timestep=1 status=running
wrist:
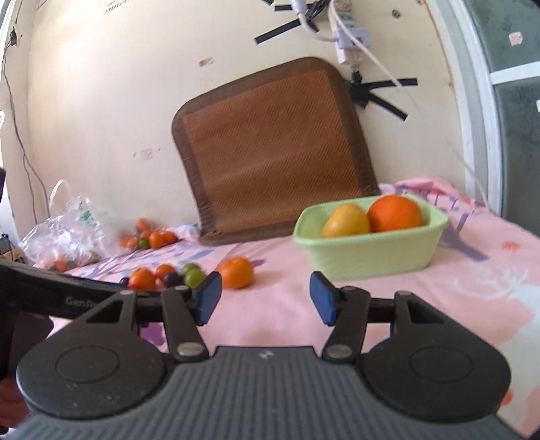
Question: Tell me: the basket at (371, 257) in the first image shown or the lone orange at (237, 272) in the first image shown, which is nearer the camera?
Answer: The basket is nearer the lens.

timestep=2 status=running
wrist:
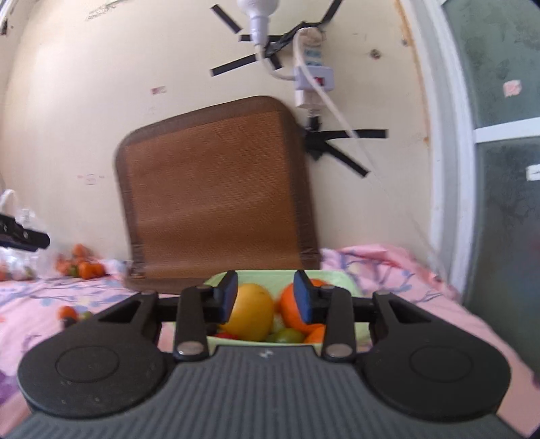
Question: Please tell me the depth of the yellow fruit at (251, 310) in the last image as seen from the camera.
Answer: 0.222 m from the camera.

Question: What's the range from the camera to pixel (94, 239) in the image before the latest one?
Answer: Roughly 0.498 m.

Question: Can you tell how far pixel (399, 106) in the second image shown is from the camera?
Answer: About 0.416 m from the camera.

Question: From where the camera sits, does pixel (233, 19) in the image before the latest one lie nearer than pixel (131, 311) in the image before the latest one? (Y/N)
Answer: N.

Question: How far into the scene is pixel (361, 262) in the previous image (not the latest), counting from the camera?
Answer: About 0.235 m from the camera.

